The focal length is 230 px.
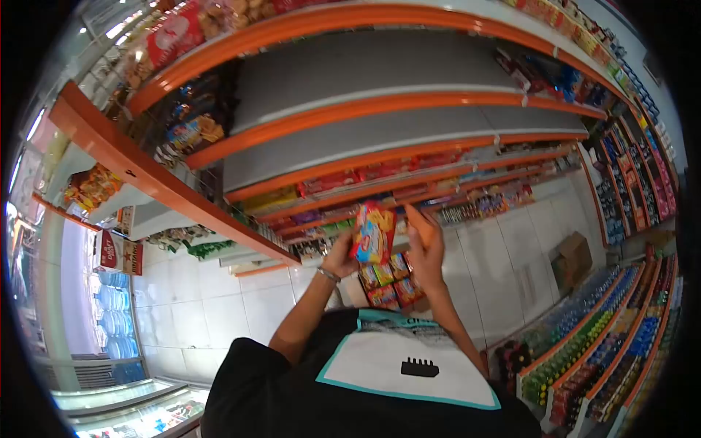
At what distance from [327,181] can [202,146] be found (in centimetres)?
37.7

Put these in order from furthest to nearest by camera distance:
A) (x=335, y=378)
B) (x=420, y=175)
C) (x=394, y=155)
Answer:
(x=420, y=175) → (x=394, y=155) → (x=335, y=378)

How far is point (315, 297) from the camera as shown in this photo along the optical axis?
47.5cm

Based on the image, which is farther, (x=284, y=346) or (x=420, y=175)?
(x=420, y=175)

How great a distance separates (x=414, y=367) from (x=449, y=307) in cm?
19.5

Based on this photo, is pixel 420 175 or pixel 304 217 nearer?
pixel 420 175

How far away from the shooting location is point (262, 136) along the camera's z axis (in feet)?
1.300

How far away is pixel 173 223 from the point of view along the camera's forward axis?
0.573 metres

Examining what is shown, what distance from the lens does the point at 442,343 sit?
331 mm

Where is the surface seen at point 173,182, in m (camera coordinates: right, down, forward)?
(-0.418, -0.100, 0.402)

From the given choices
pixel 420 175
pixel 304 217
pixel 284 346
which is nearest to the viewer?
pixel 284 346

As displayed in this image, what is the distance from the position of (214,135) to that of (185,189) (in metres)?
0.182

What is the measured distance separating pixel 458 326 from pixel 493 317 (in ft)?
4.268

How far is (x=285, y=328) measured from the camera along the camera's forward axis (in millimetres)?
435

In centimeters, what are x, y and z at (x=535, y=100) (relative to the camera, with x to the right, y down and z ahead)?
(52.3, -35.2, 39.5)

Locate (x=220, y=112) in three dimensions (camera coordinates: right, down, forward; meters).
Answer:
(-0.249, -0.215, 0.338)

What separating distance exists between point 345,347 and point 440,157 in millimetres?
654

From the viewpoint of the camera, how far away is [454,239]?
143.0 cm

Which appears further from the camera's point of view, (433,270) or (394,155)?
(394,155)

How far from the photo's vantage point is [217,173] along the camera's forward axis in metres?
0.610

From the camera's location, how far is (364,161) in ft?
2.043

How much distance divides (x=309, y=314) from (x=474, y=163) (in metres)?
0.795

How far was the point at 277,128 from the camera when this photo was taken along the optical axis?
394 mm
